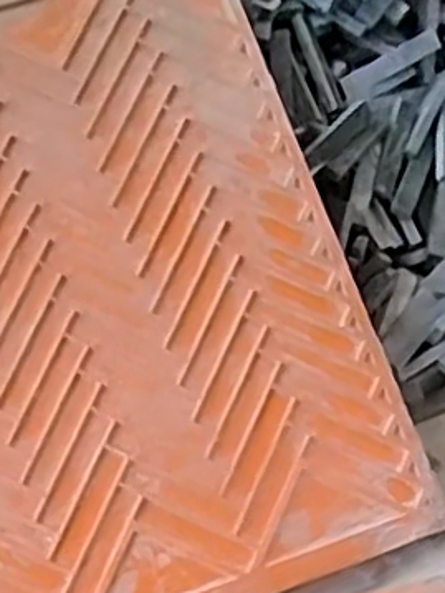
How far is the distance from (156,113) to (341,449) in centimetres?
20.3

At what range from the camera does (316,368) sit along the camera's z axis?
0.481 meters

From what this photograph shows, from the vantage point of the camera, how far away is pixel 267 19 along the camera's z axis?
1.842ft

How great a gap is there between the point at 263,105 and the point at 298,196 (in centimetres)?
5.3

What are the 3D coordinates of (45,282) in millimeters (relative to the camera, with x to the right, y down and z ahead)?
(-92, -7, 480)

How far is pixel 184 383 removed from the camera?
475mm

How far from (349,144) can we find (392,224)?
54mm

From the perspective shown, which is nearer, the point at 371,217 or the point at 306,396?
the point at 306,396

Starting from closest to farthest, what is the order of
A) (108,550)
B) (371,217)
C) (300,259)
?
(108,550) → (300,259) → (371,217)

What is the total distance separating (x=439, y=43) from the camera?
59.2 centimetres

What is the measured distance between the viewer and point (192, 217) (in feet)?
1.630

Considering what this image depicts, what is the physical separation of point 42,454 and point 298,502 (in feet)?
0.435

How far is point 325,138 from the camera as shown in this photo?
21.90 inches

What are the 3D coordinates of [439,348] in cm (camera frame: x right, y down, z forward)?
(12.6, 3.2, 54.6)

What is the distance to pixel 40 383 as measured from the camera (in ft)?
1.526

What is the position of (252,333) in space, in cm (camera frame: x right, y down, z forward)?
(1.5, 2.0, 48.4)

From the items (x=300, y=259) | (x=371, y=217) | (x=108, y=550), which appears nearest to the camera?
(x=108, y=550)

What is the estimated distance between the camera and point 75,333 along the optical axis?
475 mm

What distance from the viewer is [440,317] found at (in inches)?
21.61

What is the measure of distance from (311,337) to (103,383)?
0.111 metres

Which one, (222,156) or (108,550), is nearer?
(108,550)

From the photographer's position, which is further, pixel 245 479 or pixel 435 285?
pixel 435 285

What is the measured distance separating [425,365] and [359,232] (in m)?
0.088
